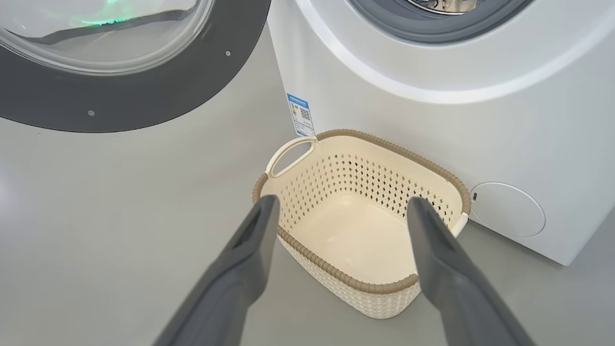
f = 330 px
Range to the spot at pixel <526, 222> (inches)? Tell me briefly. 16.5 inches or so.
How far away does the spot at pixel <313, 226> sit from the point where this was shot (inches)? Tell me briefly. That's 22.3 inches.
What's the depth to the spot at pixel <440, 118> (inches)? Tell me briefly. The spot at pixel <440, 118> sits about 16.5 inches away.
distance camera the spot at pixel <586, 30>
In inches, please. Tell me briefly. Somewhere near 10.2 inches.
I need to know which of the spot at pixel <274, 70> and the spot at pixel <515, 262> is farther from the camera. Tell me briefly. The spot at pixel <274, 70> is the farther one.
